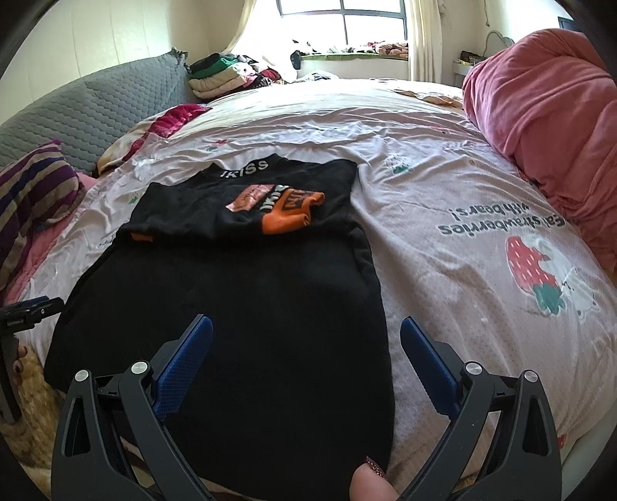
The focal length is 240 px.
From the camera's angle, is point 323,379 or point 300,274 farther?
point 300,274

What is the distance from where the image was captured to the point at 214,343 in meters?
0.18

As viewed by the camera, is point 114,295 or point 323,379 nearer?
point 323,379

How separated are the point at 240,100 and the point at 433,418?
5.085 ft

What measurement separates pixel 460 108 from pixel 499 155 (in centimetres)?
51.5

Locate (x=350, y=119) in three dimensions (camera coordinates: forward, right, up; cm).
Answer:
(56.5, 12.0, 36.4)

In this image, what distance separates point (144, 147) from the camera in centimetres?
67.0

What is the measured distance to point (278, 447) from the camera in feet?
0.39

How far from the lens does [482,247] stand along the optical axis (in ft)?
0.69

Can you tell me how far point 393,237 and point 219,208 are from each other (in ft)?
0.75

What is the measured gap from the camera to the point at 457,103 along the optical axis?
689 mm

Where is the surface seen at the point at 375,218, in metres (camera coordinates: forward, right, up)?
(0.268, 0.081, 0.041)

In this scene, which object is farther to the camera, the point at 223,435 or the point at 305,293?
the point at 305,293

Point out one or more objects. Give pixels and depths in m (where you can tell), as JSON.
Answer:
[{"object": "black garment", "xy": [247, 308], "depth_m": 0.200}, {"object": "rolled pink quilt", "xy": [540, 108]}, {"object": "bed", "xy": [444, 270], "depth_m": 0.181}]

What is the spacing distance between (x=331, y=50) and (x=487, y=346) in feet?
10.48

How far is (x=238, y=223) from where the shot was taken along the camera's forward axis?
263 mm

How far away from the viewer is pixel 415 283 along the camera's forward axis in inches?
6.78

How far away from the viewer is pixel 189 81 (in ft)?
4.68
